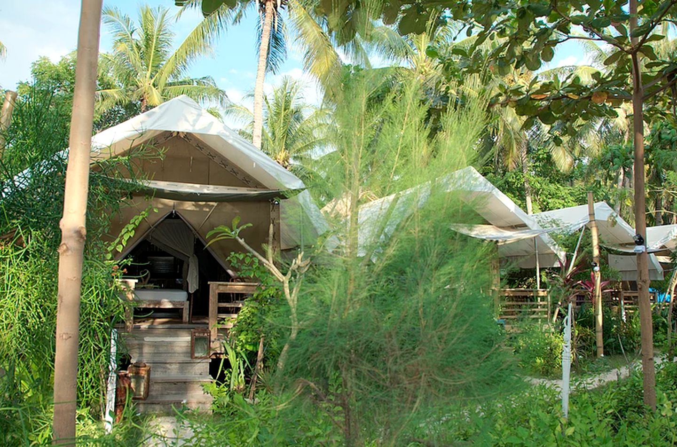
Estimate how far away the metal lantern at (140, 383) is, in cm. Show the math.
Opposite edges: (139, 361), (139, 400)
True size ≈ 33.8 cm
Apparent size = 400 - 361 = 39 px
Focal length ≈ 600 px
Depth = focal length · true size / apparent size = 600 · 33.8 / 39 = 520.0 cm
